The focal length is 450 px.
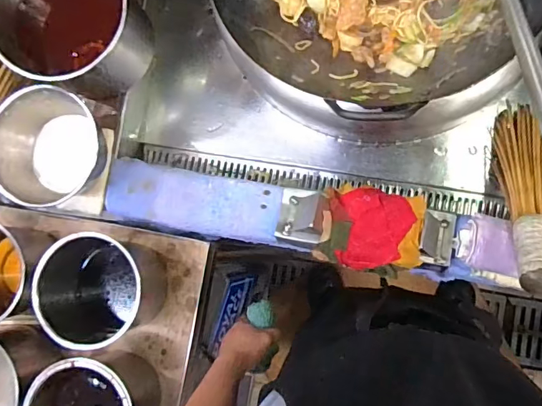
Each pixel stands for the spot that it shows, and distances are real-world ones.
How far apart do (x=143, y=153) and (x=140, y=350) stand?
32.5 centimetres

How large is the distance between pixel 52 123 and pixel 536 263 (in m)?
0.725

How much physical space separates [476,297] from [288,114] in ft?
3.080

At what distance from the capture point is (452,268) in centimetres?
62.0

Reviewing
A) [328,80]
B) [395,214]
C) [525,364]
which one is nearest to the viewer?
[328,80]

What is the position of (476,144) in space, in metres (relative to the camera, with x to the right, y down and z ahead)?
(0.326, -0.093, 0.683)

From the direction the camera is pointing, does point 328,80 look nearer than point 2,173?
Yes

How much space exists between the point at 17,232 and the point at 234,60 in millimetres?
441

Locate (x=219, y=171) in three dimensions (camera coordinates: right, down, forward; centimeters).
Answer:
(-8.1, -5.1, 77.7)

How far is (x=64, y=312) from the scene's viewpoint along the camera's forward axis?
717 millimetres

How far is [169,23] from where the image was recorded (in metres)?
0.802

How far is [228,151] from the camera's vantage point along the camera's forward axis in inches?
30.51

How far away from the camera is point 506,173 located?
612 mm

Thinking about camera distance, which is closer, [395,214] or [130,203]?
[395,214]

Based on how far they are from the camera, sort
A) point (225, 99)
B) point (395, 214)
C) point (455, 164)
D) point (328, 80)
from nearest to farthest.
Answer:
point (328, 80), point (395, 214), point (455, 164), point (225, 99)

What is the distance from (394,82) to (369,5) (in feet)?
0.389

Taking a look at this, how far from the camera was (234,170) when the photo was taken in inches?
30.36

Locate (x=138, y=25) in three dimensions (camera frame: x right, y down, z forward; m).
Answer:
(-0.199, -0.274, 0.746)

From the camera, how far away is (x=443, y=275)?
664 millimetres

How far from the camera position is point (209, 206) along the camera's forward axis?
2.320 feet

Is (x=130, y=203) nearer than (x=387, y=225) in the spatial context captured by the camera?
No

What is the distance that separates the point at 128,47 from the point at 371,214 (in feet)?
1.508

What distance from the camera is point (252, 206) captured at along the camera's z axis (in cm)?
69.6
